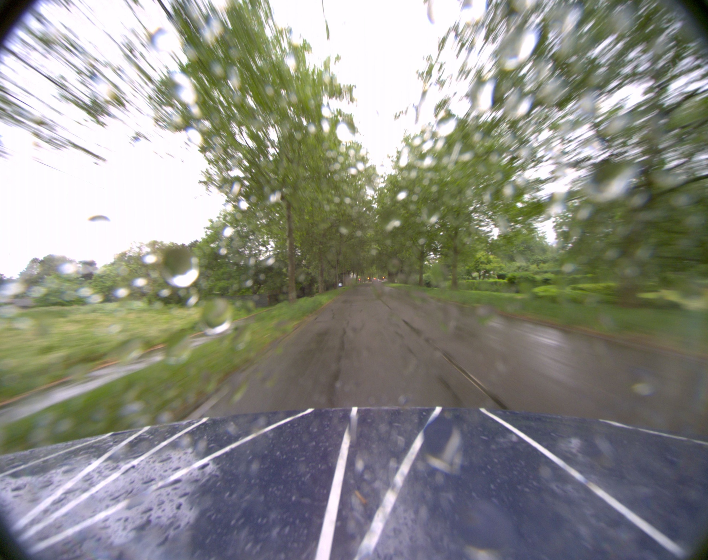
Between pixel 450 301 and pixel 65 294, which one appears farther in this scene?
pixel 65 294

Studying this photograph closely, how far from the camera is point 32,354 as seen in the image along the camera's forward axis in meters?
10.3

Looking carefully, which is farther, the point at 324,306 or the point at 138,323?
the point at 138,323

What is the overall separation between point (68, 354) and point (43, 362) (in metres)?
0.78

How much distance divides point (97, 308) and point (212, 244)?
14.8 meters

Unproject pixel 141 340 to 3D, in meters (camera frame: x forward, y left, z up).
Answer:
(11.61, 10.00, -2.70)

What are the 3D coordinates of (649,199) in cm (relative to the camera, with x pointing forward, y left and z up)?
(825, -975, 277)

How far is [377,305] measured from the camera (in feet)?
49.3

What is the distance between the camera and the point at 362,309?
13.2 m

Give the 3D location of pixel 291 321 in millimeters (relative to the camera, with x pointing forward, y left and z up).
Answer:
(9651, 2499, -1491)

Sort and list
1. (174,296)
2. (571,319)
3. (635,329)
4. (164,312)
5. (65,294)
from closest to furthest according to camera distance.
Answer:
(635,329)
(571,319)
(164,312)
(174,296)
(65,294)

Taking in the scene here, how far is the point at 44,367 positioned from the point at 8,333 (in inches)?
503

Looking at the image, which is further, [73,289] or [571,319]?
[73,289]

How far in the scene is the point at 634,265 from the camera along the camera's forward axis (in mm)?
8493

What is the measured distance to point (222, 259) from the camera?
28.3 meters

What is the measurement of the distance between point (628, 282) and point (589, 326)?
4.18 metres

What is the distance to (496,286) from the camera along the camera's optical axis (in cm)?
3545

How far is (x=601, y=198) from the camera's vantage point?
46.3 ft

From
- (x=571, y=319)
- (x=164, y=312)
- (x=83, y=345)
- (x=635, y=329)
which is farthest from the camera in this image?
(x=164, y=312)

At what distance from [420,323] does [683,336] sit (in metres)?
5.57

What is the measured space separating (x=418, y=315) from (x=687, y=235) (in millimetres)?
14176

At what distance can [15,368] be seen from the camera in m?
7.97

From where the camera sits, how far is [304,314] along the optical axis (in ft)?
32.3
